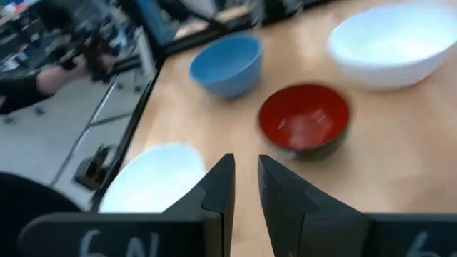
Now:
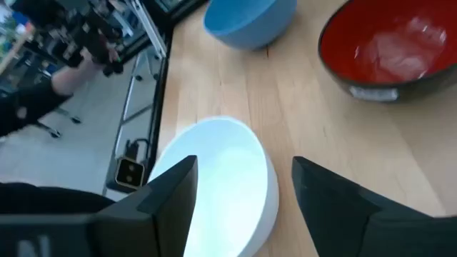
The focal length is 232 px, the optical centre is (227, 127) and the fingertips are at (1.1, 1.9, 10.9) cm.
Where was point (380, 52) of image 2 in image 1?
[296, 126]
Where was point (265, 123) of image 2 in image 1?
[215, 157]
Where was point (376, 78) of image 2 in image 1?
[289, 142]
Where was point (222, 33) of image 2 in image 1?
[202, 81]
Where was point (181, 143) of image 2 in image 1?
[148, 157]
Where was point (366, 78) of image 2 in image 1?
[283, 142]
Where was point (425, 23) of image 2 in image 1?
[324, 115]
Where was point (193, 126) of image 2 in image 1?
[161, 146]
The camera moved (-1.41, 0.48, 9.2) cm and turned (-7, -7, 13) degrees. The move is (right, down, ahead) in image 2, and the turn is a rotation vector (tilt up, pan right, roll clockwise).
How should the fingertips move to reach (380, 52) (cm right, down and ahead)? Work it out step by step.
Same point in image 1: (296, 126)
Lens distortion: small
Without the rotation = (296, 126) rotated by (7, 7, -13) degrees = (324, 77)
Parallax in x = 324 − 380 = -56 px
Pixels from centre = 324 − 227 = 97 px
Depth = (focal length × move right − pixels from centre × move ahead) ÷ parallax = (232 × (-1.41) − 97 × 9.2) ÷ (-56) = (-327.12 − 892.4) ÷ (-56) = -1219.52 ÷ (-56) = 21.8 cm
Right of the camera ≈ 14.6 cm
Down from the camera ≈ -7.1 cm
Offset = (right, down, depth) − fingertips = (14.6, -7.1, 21.8) − (1.1, 1.9, 10.9) = (13.5, -9.0, 10.9) cm
Between the fingers? no
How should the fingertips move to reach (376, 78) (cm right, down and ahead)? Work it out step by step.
Same point in image 1: (289, 142)
Lens distortion: small
Without the rotation = (289, 142) rotated by (7, 7, -13) degrees = (319, 96)
Parallax in x = 319 − 376 = -57 px
Pixels from centre = 319 − 227 = 92 px
Depth = (focal length × move right − pixels from centre × move ahead) ÷ parallax = (232 × (-1.41) − 92 × 9.2) ÷ (-57) = (-327.12 − 846.4) ÷ (-57) = -1173.52 ÷ (-57) = 20.6 cm
Right of the camera ≈ 13.4 cm
Down from the camera ≈ -4.4 cm
Offset = (right, down, depth) − fingertips = (13.4, -4.4, 20.6) − (1.1, 1.9, 10.9) = (12.3, -6.3, 9.7) cm
Between the fingers? no
